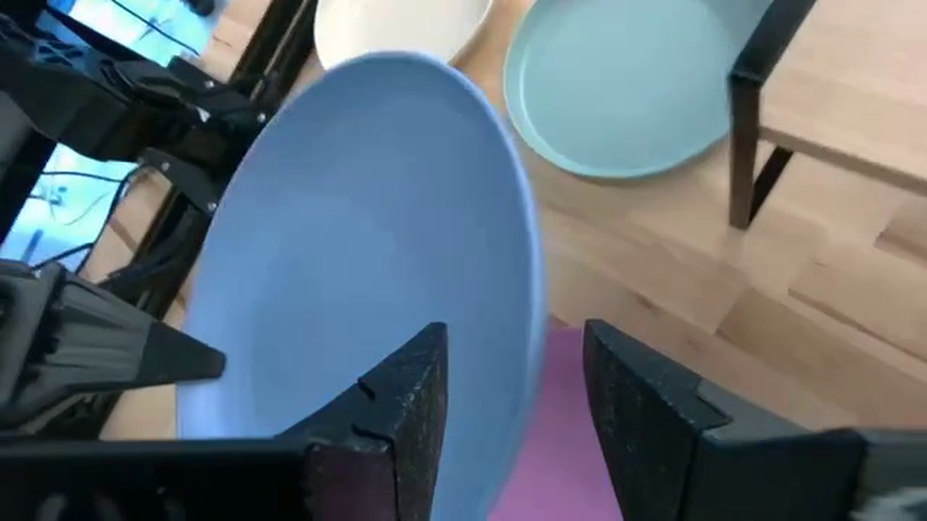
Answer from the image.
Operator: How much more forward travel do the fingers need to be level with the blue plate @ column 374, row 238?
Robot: about 0.082 m
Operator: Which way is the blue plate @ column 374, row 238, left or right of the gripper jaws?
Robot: left
